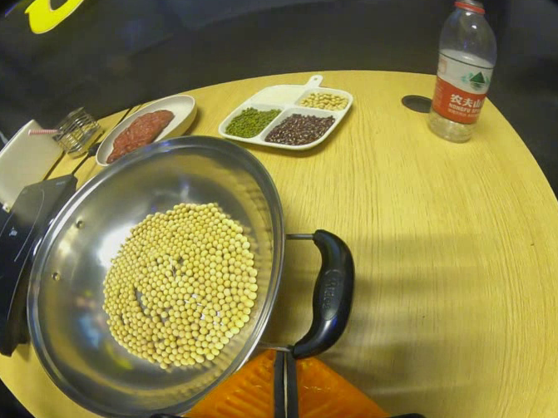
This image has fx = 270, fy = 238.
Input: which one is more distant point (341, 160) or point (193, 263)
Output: point (341, 160)
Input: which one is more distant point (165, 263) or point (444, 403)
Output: point (165, 263)
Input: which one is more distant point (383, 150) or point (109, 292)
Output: point (383, 150)
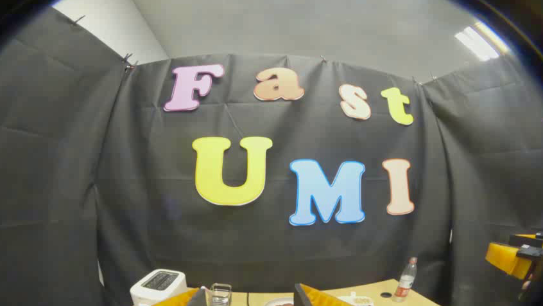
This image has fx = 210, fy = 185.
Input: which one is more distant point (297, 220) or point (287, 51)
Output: point (287, 51)
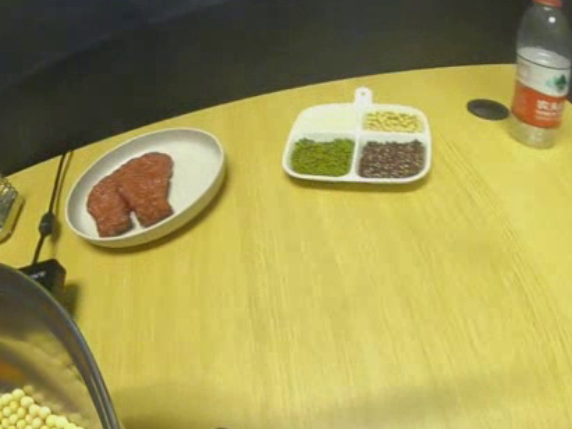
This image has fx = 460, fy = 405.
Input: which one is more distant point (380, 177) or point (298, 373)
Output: point (380, 177)
